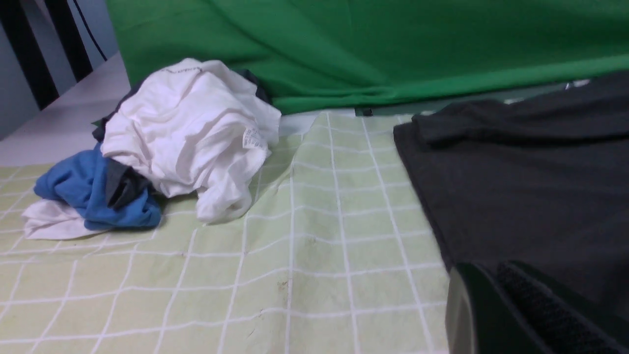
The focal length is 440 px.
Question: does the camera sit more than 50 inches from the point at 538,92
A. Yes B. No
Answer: B. No

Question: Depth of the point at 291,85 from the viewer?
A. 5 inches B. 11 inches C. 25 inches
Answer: C. 25 inches

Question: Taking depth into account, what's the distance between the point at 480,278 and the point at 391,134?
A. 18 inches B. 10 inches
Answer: A. 18 inches

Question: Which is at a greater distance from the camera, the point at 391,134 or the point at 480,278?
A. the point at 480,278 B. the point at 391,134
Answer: B. the point at 391,134

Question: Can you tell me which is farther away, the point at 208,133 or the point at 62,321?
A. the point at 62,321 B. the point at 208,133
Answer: B. the point at 208,133

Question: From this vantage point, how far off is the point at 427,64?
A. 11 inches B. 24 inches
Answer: B. 24 inches

